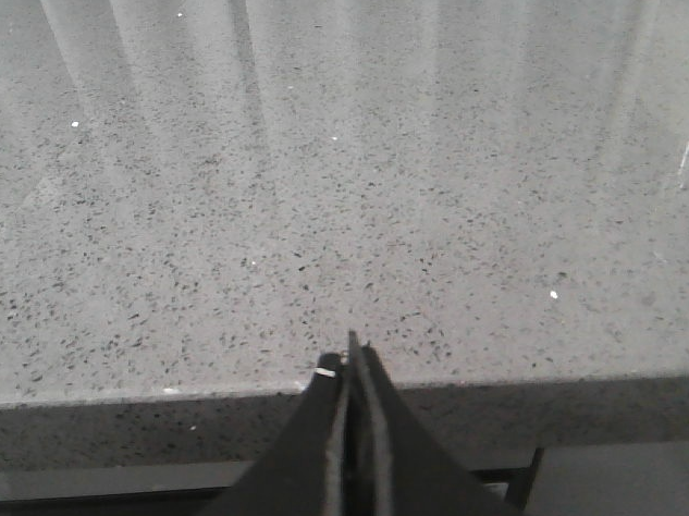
What is the distance between the camera and the point at 396,494?
~6.6 cm

Checking: how far is the point at 73,466 from my camera right now?
~18.0 cm

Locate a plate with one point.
Plate not visible

Point to the desk, then give the depth in cm.
344,193, 24.9 cm

